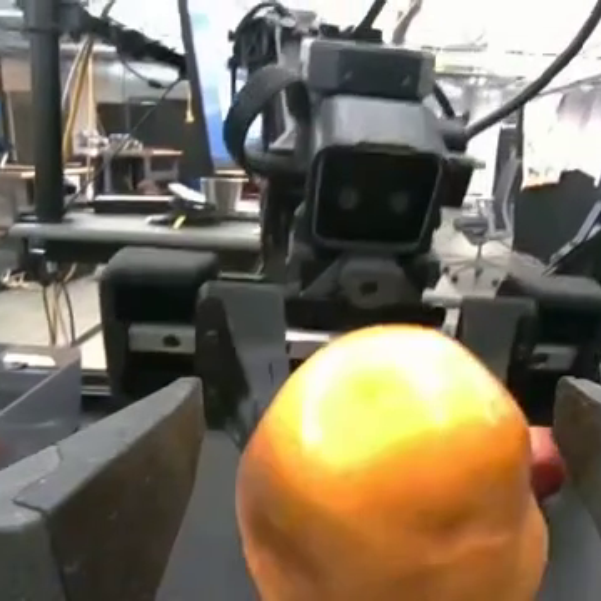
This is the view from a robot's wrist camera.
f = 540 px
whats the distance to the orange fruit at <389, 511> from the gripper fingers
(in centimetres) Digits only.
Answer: 2.5
